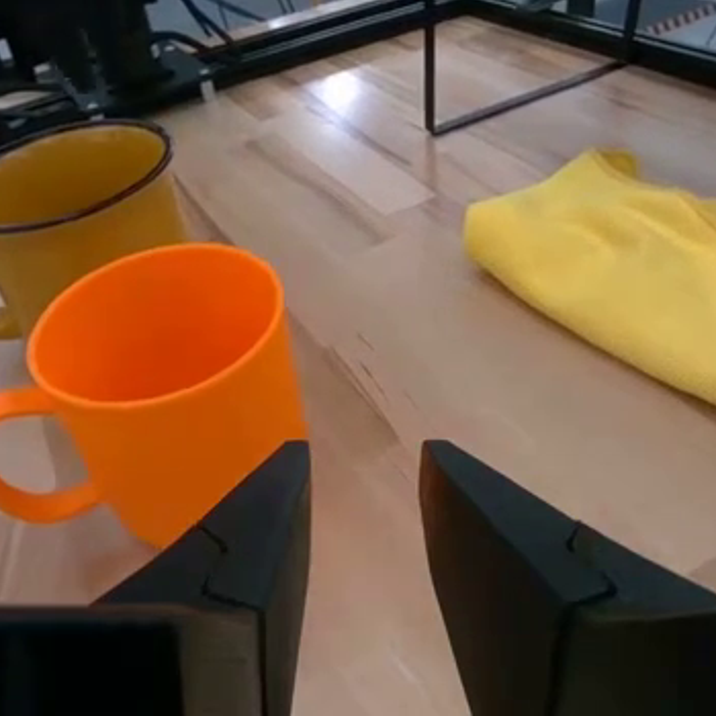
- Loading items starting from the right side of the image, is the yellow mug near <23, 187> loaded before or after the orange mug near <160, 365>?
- after
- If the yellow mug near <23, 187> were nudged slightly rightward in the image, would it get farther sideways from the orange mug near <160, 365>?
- no
